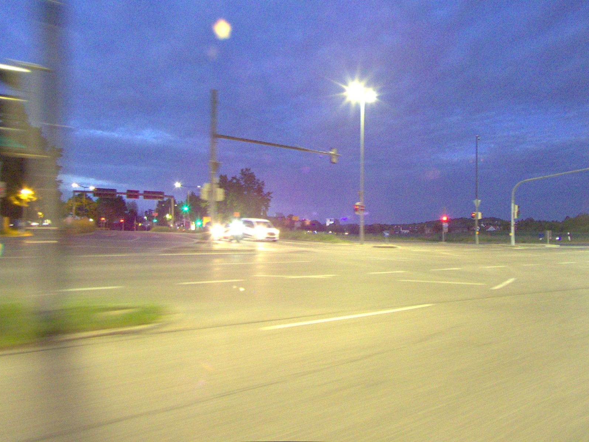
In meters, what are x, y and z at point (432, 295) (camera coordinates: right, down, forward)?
(2.95, 1.54, 7.82)

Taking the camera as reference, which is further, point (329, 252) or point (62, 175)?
point (329, 252)

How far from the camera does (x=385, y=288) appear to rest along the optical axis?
857cm

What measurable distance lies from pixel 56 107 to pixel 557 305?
30.5 feet

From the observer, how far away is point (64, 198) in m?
4.88

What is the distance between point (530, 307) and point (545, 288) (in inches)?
119

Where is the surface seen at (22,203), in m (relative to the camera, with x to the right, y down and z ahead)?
(-27.06, -1.66, 35.38)

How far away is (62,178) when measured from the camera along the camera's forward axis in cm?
496

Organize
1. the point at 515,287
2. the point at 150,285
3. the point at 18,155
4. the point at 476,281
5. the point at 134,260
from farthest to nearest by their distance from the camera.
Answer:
the point at 134,260 > the point at 476,281 > the point at 515,287 > the point at 150,285 > the point at 18,155

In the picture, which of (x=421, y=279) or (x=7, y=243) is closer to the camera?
(x=421, y=279)

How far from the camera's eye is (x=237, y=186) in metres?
62.6

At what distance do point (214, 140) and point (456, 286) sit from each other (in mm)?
13852

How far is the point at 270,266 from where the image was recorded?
12.3 m

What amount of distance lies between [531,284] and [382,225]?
16085mm

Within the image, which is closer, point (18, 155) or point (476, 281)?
point (18, 155)

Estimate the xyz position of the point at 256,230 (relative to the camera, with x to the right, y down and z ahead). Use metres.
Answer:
(-3.08, 0.76, 29.02)

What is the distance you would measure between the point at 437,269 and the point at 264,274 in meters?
6.45

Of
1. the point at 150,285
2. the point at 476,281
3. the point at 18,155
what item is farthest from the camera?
the point at 476,281

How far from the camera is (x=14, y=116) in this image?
14.8 feet

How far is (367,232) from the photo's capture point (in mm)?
47445

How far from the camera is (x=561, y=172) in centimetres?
2963

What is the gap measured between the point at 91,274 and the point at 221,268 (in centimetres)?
363

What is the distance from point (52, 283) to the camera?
4.70 m
